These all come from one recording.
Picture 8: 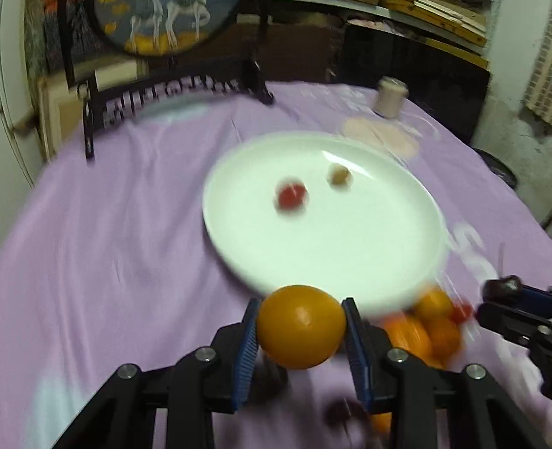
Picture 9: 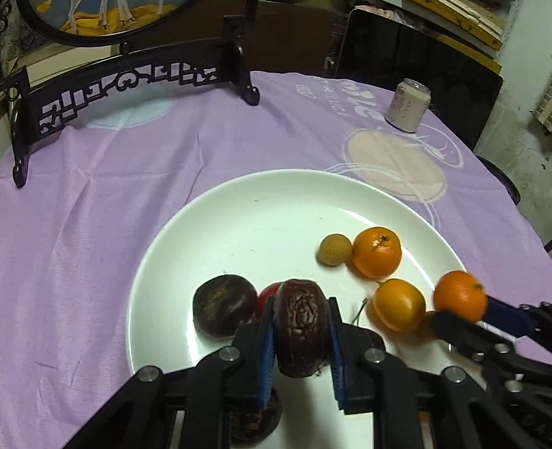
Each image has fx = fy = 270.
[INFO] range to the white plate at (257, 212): 22 cm.
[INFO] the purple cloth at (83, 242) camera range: 19 cm.
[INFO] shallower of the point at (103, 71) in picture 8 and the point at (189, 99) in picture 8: The point at (189, 99) in picture 8.
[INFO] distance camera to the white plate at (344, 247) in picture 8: 26 cm.
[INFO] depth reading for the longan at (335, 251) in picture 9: 19 cm.
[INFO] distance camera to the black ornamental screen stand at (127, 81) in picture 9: 31 cm.
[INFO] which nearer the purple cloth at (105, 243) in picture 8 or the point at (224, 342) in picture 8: The point at (224, 342) in picture 8.
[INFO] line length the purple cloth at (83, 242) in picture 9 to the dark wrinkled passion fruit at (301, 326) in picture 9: 20 cm.
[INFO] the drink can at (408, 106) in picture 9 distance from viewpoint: 39 cm.
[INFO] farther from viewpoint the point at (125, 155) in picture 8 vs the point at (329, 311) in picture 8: The point at (125, 155) in picture 8.
